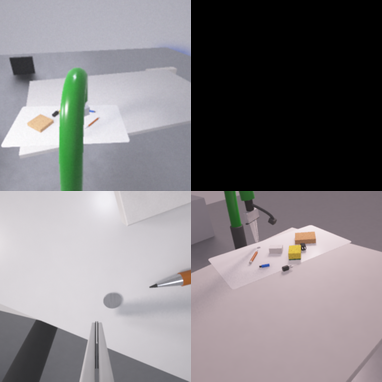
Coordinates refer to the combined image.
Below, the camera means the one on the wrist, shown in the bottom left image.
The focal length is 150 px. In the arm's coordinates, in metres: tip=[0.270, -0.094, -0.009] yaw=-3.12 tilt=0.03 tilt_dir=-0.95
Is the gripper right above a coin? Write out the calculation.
Coin: at (112, 300)
Where the gripper would land: (97, 312)
Error right in the picture ≈ 0.016 m
Error up in the picture ≈ 0.018 m
Picture right, in the arm's axes = (cos(yaw), sin(yaw)) = (cos(-3.12), sin(-3.12)) = (-1.000, -0.022)
Picture up, in the arm's axes = (-sin(yaw), cos(yaw)) = (0.022, -1.000)
Move = error right * picture right + error up * picture up = 0.016 * (-1.000, -0.022) + 0.018 * (0.022, -1.000) = (-0.016, -0.018) m
Target = tip + move = (0.270, -0.094) + (-0.016, -0.018) = (0.254, -0.112) m
Distance to move = sqrt((-0.016)^2 + (-0.018)^2) = 0.024 m
Lined up (within 0.02 m)? 0.024 >= 0.02, so no
